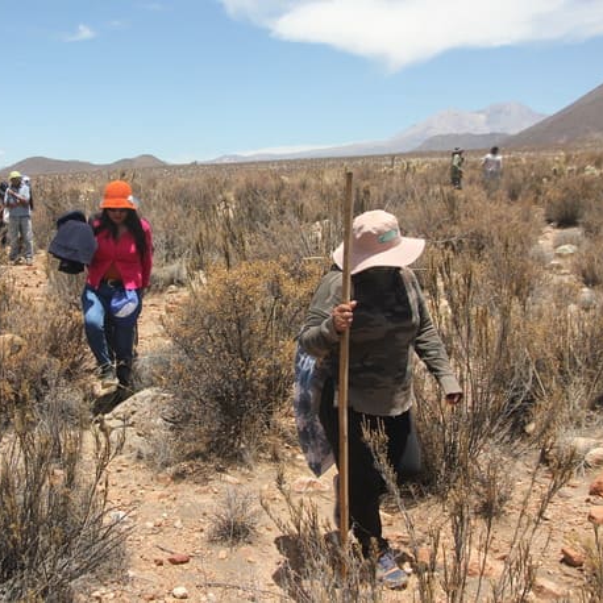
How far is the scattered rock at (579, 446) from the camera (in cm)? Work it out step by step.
Edges: (556, 443), (593, 448)
Real size ≈ 22.2 cm
Size in the image = √((593 - 556)² + (448 - 443)²) = 37 px
Focal length ≈ 600 px
Depth = focal length · real size / size in the image = 600 · 22.2 / 37 = 360.0 cm
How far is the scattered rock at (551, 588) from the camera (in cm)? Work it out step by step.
Edges: (533, 582), (568, 596)
Real size ≈ 15.9 cm
Size in the image = √((568 - 533)² + (596 - 582)²) = 38 px
Depth = focal length · real size / size in the image = 600 · 15.9 / 38 = 251.1 cm
